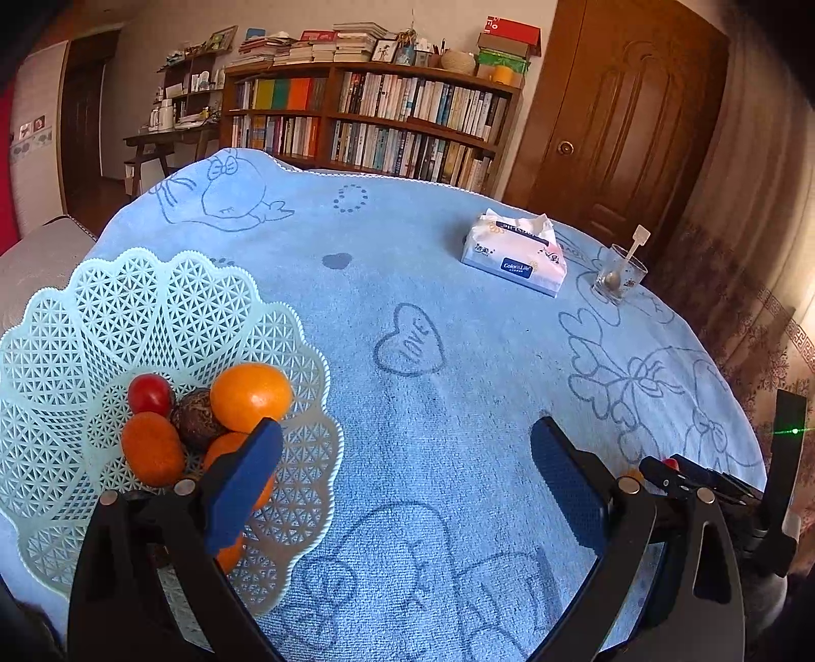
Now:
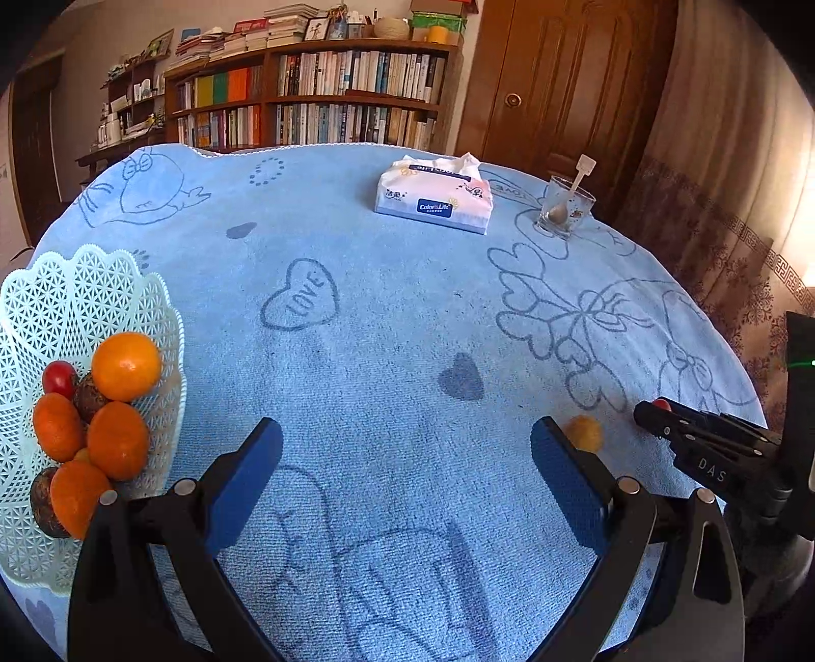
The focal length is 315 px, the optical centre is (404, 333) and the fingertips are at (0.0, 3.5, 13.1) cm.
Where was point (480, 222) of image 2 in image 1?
[553, 286]
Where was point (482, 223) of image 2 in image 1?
[555, 287]
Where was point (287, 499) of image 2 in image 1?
[416, 530]
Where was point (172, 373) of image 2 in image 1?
[308, 411]
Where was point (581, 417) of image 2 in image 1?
[628, 470]
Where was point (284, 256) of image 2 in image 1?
[388, 297]
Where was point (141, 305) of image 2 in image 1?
[258, 330]
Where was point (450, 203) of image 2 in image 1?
[530, 266]
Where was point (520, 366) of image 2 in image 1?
[586, 424]
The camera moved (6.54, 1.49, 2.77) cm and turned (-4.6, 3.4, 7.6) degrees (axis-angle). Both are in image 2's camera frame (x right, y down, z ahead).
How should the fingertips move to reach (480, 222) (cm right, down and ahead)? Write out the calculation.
Same point in image 1: (553, 286)
Lens distortion: too large to triangulate
Estimated depth ≈ 32.0 cm
Right of the camera ≈ 8.3 cm
Down from the camera ≈ -12.2 cm
From the fingertips = (right, down, depth) − fingertips = (8.3, -12.2, 32.0) − (0.0, 3.5, 13.1) = (8.3, -15.7, 18.9) cm
Between the fingers? no
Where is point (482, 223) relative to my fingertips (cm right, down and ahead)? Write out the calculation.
Same point in image 1: (555, 287)
Lens distortion: too large to triangulate
Estimated depth ≈ 32.1 cm
Right of the camera ≈ 8.5 cm
Down from the camera ≈ -12.1 cm
From the fingertips = (right, down, depth) − fingertips = (8.5, -12.1, 32.1) − (0.0, 3.5, 13.1) = (8.5, -15.6, 19.0) cm
Between the fingers? no
